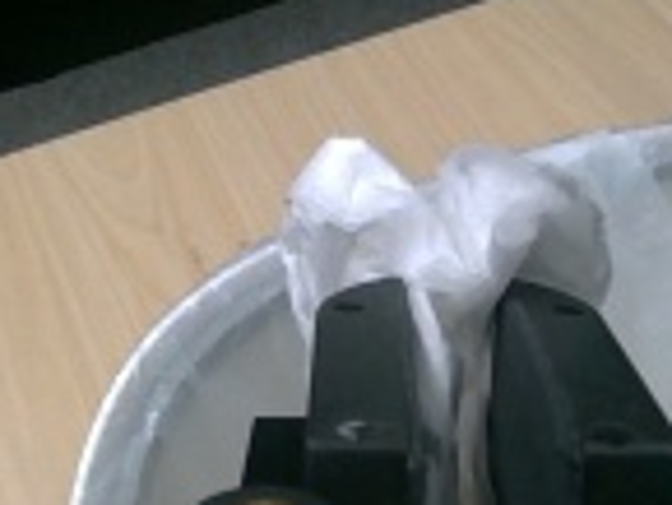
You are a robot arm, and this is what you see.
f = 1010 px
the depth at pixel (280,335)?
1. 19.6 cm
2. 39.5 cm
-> 1
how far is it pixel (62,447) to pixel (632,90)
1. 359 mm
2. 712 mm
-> 1
